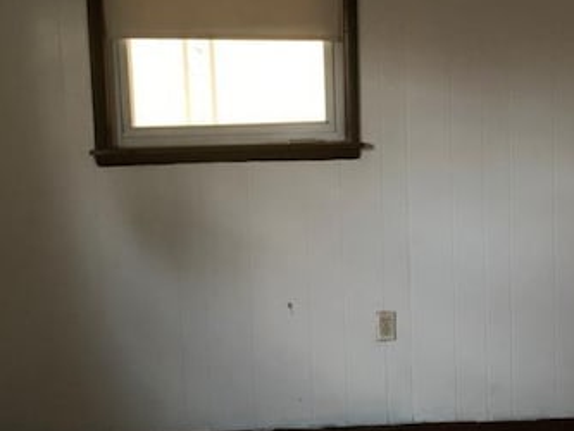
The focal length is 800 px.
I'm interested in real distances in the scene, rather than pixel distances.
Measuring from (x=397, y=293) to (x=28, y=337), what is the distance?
141cm

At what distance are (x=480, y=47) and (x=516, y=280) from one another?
35.4 inches

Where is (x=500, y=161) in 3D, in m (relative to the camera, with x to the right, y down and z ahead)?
(0.81, -0.20, 2.96)

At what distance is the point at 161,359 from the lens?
313 cm

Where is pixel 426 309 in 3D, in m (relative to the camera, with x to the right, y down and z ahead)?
(0.54, 0.36, 3.07)

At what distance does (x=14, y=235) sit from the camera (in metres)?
3.07

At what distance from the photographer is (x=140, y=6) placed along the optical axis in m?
2.91

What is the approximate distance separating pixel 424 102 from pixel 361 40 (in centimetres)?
33

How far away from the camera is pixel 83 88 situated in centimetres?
296

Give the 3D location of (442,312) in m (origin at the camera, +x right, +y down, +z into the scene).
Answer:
(0.60, 0.37, 3.07)

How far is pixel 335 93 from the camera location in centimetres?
299

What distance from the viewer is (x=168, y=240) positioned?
120 inches

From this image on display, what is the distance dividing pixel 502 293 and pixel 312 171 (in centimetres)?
87

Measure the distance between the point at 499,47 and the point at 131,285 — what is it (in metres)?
1.64

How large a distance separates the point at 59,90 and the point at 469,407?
1969 millimetres

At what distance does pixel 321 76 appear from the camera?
2.99 m

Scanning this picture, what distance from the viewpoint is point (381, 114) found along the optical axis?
295cm

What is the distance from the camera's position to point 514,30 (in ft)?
9.46
